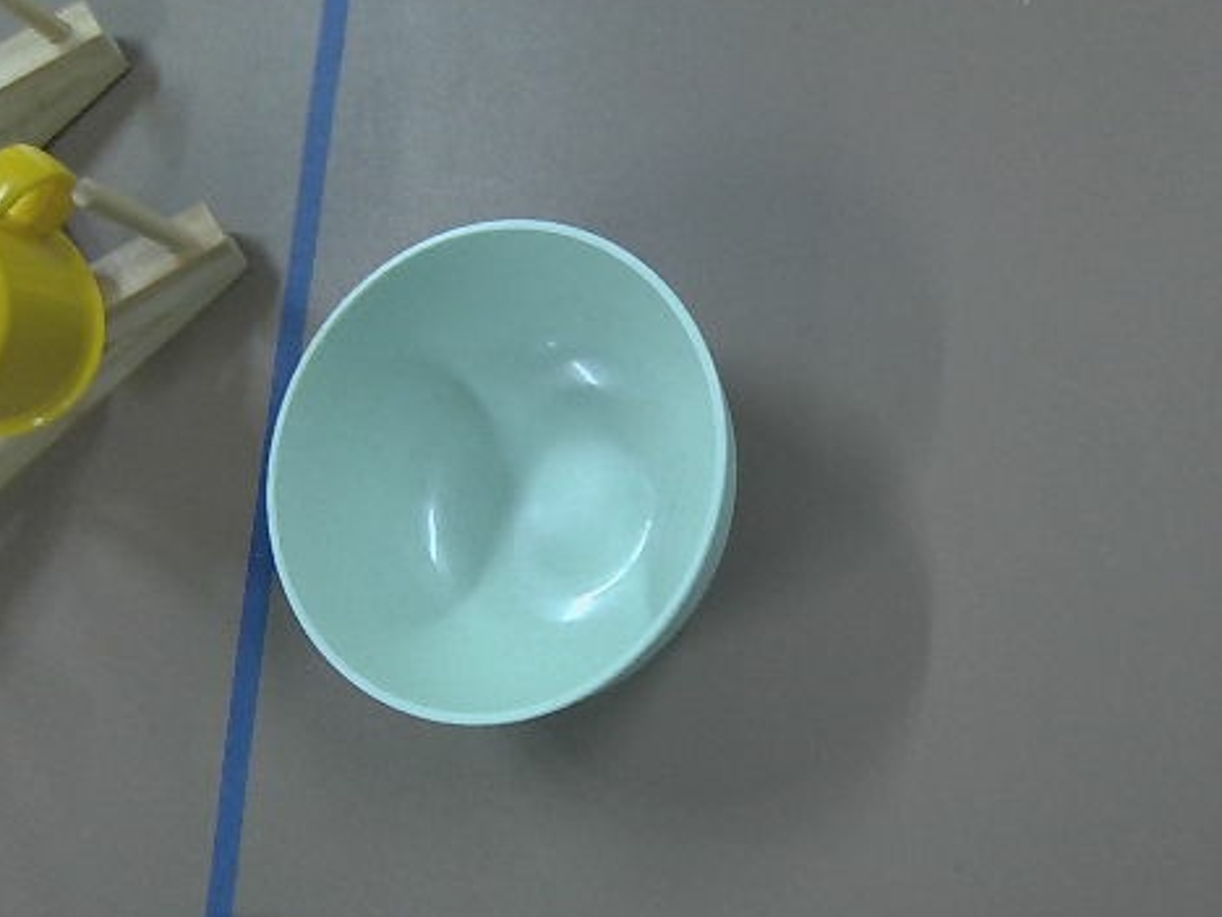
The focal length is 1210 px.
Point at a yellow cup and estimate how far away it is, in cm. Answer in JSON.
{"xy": [30, 314], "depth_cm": 34.7}
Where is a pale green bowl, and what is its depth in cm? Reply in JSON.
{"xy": [505, 442], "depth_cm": 37.5}
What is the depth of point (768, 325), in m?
0.364
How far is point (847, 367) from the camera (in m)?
0.355
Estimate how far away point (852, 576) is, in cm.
34.7
